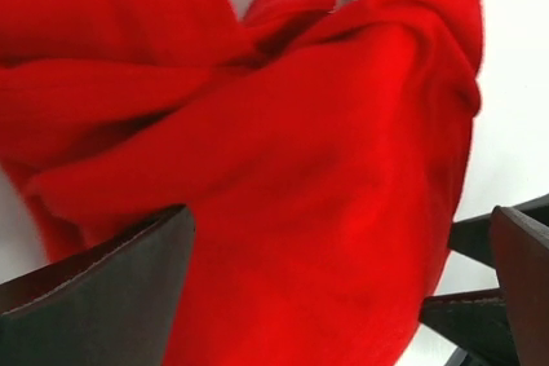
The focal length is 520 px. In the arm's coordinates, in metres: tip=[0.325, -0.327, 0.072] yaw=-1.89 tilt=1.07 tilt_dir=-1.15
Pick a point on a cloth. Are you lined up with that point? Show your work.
Cloth: pixel (308, 128)
Where the gripper would land if it went straight down: (276, 208)
Offset right in the image ≈ 0.007 m
Offset up in the image ≈ 0.024 m
Image right, in the arm's axes = (cos(yaw), sin(yaw)) = (cos(-1.89), sin(-1.89)) = (-0.314, -0.949)
Image up, in the arm's axes = (-sin(yaw), cos(yaw)) = (0.949, -0.314)
Move = offset right * image right + offset up * image up = 0.007 * (-0.314, -0.949) + 0.024 * (0.949, -0.314) = (0.021, -0.014) m
Target = tip + move = (0.325, -0.327) + (0.021, -0.014) = (0.346, -0.341) m
Length of the move = sqrt(0.021^2 + (-0.014)^2) = 0.025 m
Lined up (within 0.02 m)? 0.025 >= 0.02, so no
